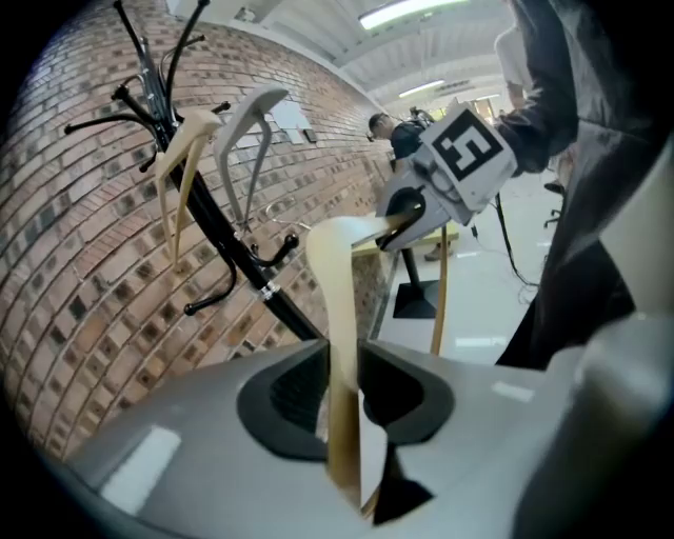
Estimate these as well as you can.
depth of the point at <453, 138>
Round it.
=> 4 inches.
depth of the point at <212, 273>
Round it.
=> 15 inches.
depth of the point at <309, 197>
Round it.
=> 29 inches.
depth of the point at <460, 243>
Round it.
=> 59 inches.
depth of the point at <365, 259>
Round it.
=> 45 inches.
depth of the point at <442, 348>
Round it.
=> 35 inches.
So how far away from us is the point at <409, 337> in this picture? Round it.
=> 41 inches.
